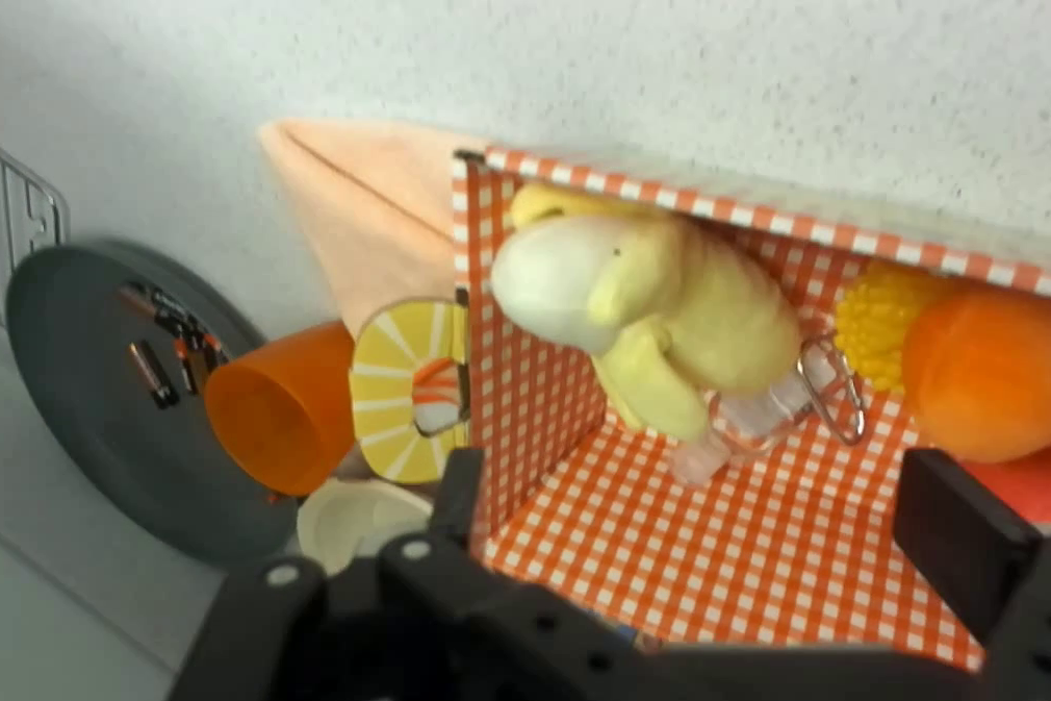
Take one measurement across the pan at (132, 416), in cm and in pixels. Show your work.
Actual size ≈ 23.1 cm
Edges: (25, 257), (293, 525)
Size in the image = √((293 - 25)² + (525 - 257)²) = 379 px
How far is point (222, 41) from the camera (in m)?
0.35
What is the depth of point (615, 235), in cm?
22.0
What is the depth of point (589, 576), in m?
0.31
